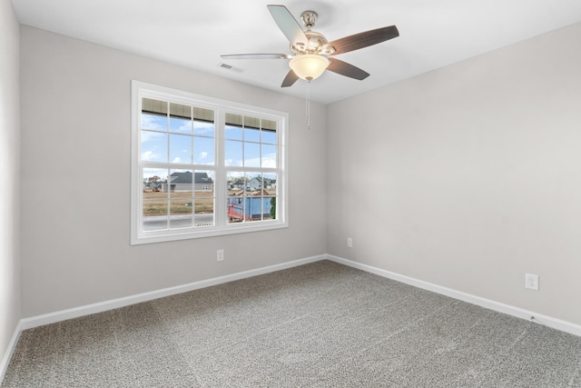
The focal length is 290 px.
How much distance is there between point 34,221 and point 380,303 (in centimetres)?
318

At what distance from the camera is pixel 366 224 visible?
3.96 meters

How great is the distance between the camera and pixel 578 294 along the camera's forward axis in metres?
2.30

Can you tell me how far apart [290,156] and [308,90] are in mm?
920

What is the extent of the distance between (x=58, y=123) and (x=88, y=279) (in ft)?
4.57

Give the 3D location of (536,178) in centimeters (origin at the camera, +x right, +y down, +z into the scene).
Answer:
(212, -13, 249)

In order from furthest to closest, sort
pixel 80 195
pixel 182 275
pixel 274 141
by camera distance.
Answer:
pixel 274 141 > pixel 182 275 > pixel 80 195

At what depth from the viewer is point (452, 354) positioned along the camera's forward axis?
202 cm

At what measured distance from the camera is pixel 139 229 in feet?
9.59

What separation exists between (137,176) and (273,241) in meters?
1.86

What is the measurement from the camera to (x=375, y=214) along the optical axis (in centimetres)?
384

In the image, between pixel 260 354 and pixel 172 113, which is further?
pixel 172 113

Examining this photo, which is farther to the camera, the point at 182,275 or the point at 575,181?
the point at 182,275

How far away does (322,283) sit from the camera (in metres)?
3.45

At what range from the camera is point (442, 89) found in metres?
3.12

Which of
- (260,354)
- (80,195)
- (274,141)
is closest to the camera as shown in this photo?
(260,354)

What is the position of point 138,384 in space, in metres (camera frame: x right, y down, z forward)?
(-0.90, 1.13, 1.71)

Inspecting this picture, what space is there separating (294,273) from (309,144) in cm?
186

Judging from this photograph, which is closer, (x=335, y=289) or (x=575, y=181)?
(x=575, y=181)

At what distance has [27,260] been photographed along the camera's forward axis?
93.0 inches

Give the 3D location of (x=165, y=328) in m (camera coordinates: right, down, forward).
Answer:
(-1.03, 1.11, 2.39)

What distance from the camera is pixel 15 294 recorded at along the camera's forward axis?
2.19m

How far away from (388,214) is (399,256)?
0.53m
